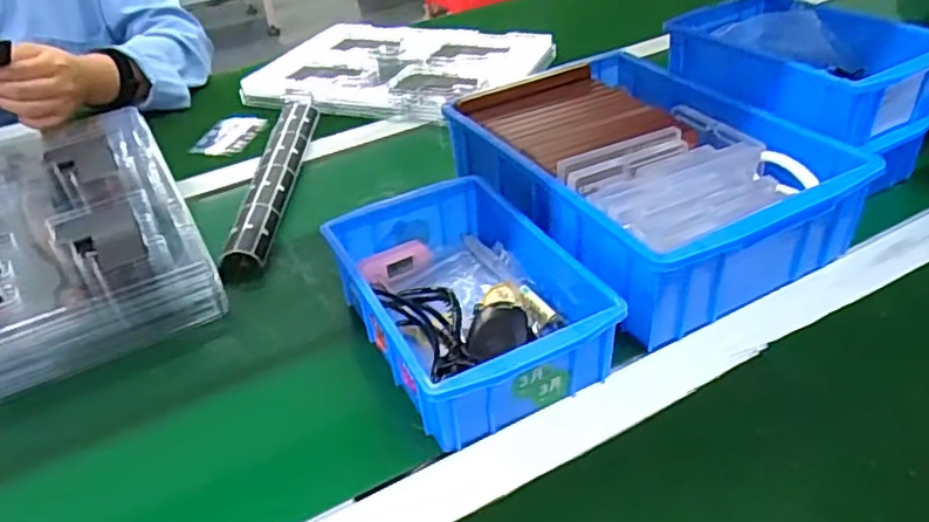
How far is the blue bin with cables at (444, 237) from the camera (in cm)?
48.1
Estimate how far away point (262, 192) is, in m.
0.69
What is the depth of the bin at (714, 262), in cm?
56.7
